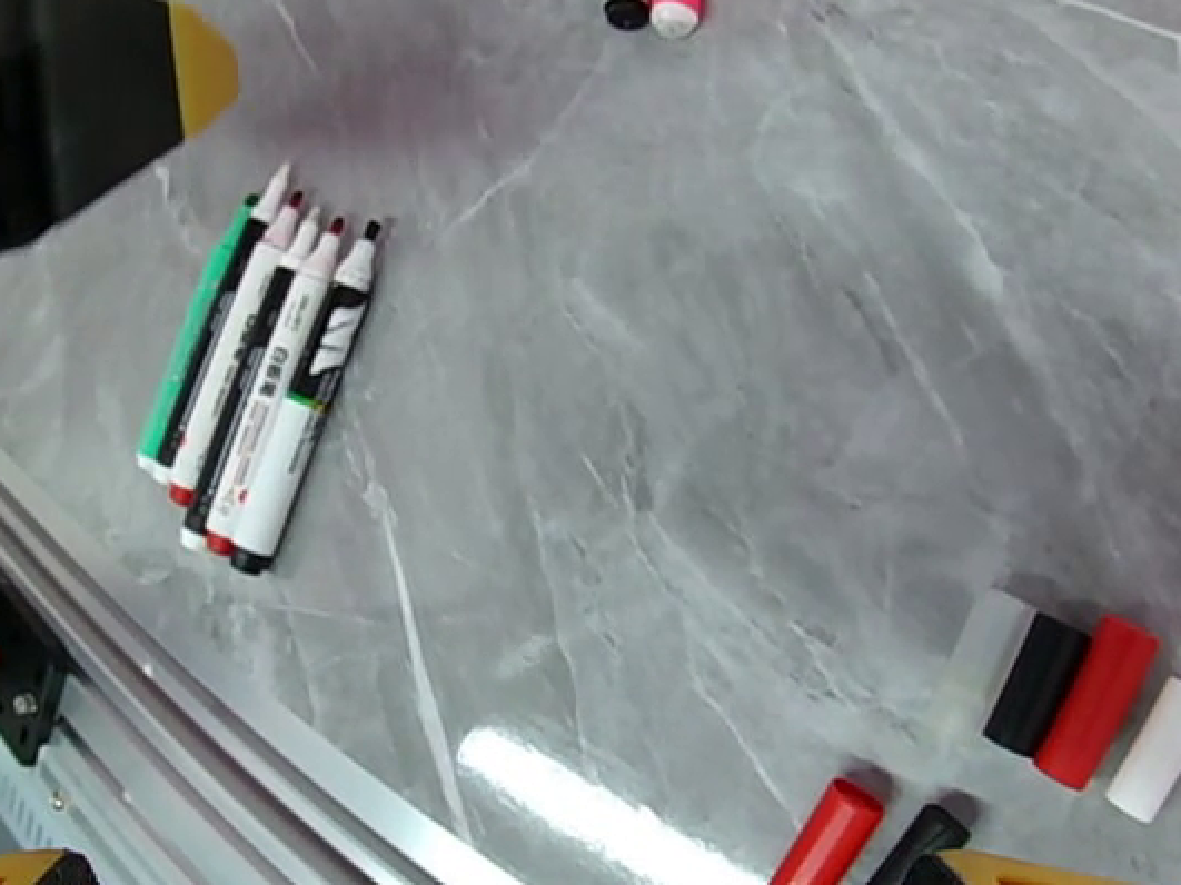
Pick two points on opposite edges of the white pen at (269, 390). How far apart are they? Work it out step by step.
True span: about 12.6 cm
Edge pixels: (211, 549), (330, 228)
Apparent span = sqrt((330 - 211)^2 + (549 - 228)^2) = 342 px
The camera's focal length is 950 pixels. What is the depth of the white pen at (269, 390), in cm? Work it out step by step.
Depth = focal length * true span / apparent span = 950 * 12.6 / 342 = 35.0 cm
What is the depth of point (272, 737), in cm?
32.3
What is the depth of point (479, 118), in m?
0.321
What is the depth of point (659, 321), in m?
0.266
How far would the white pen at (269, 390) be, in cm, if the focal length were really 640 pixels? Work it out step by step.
Depth = focal length * true span / apparent span = 640 * 12.6 / 342 = 23.6 cm
